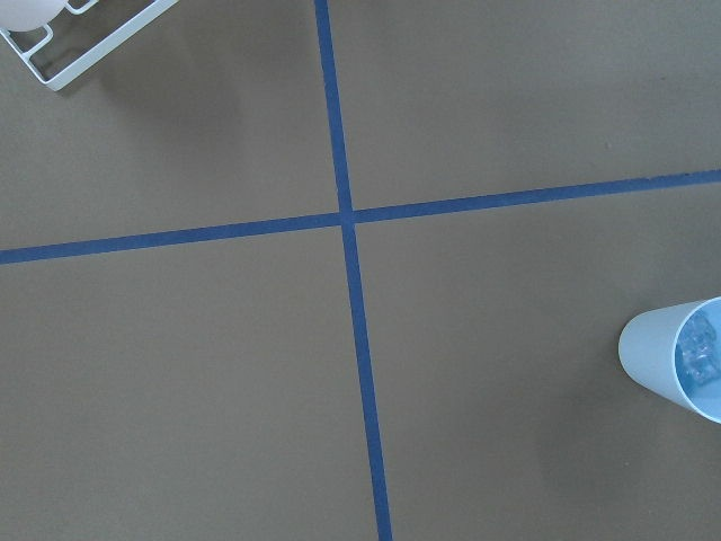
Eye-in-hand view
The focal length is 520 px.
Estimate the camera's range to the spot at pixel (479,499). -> about 15.2 inches
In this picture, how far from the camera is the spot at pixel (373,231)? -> about 15.4 inches
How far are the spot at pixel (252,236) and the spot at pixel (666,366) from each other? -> about 11.4 inches
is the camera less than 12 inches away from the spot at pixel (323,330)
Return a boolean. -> false
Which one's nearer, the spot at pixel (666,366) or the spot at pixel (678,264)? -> the spot at pixel (666,366)
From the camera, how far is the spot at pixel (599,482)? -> about 15.3 inches
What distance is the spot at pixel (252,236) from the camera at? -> about 15.3 inches
